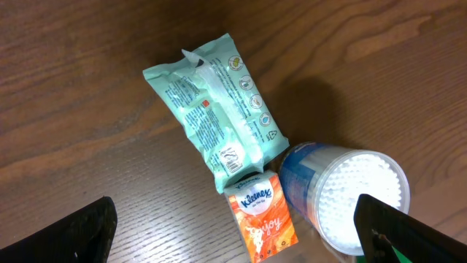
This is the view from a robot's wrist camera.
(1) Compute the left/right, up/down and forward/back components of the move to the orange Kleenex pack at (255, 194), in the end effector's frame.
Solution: Right 2.2 centimeters / down 7.1 centimeters / forward 9.9 centimeters
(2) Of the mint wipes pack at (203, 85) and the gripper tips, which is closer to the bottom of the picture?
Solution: The gripper tips
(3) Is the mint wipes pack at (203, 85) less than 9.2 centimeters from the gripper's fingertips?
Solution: No
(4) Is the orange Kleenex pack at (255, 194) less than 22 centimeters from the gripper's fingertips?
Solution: Yes
